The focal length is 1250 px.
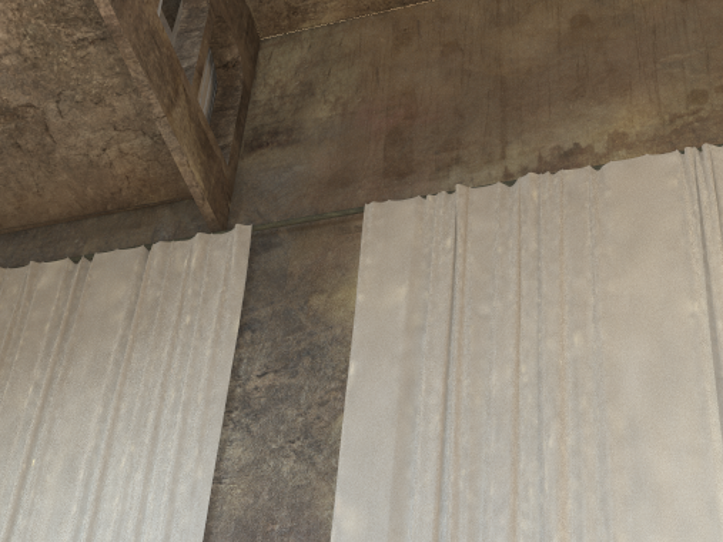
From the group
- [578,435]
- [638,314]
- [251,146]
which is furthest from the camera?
[251,146]

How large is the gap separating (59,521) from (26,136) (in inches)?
145

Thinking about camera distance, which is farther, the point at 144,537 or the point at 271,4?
the point at 271,4

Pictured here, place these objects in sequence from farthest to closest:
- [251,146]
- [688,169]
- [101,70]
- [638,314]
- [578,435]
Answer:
[251,146] > [101,70] > [688,169] > [638,314] > [578,435]

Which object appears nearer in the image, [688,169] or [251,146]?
[688,169]

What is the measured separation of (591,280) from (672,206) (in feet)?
2.78

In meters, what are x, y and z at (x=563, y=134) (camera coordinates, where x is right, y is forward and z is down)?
(1.64, 10.59, -1.08)

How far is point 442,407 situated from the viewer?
8.68 meters

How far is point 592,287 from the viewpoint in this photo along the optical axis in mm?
9164

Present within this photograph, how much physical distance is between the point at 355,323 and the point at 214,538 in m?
1.98

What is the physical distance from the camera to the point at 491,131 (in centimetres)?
1088

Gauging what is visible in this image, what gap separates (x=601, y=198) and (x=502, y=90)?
1883 mm

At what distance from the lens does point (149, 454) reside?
914cm

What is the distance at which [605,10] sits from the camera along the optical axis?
38.0 ft

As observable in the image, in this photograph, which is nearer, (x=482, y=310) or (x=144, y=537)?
(x=144, y=537)

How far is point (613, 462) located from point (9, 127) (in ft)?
19.8

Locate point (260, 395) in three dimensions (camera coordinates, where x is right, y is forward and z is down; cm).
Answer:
(-77, 951, 95)

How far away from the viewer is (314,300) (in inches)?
396

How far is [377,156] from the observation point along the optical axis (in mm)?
11082

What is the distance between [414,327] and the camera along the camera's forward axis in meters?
9.36

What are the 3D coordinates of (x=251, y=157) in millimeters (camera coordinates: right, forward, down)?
(-1004, 11576, -1013)

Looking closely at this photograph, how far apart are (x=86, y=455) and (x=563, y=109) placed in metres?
4.86

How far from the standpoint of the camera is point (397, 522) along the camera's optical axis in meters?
8.17
